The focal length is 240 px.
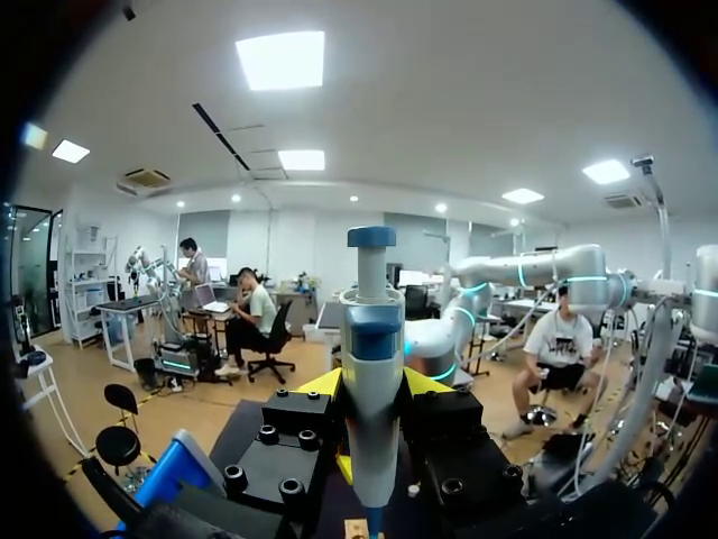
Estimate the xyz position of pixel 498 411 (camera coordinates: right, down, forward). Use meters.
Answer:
(1.168, 1.190, 1.694)

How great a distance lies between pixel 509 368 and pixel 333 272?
4056 mm

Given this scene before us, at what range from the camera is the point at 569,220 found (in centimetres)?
438.3

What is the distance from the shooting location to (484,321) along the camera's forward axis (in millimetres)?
2397

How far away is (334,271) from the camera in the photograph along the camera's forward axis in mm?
5354

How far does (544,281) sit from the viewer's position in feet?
1.769

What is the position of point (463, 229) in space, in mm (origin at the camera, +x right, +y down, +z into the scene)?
(2541, -1373, 6002)

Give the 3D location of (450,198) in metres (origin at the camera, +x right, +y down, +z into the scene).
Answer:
(1.481, -1.513, 4.031)

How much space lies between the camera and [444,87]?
1.327 meters

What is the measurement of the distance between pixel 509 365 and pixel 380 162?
10.926 feet

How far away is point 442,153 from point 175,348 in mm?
3812

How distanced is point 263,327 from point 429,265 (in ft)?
14.798

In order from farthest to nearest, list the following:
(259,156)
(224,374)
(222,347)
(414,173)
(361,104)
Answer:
(414,173) → (222,347) → (259,156) → (224,374) → (361,104)

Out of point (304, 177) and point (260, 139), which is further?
point (304, 177)

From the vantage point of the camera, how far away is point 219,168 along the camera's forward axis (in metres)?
2.687

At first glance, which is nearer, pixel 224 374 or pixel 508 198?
pixel 224 374

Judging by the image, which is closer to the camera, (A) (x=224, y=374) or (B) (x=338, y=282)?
(A) (x=224, y=374)

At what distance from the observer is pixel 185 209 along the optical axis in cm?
421.4

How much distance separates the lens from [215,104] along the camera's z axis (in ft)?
4.286

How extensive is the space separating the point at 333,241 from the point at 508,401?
15.104 ft

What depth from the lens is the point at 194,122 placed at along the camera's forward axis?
1.452m

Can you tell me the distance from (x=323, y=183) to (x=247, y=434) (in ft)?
12.127

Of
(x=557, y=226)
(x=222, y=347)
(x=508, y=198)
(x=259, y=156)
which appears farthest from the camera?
(x=557, y=226)
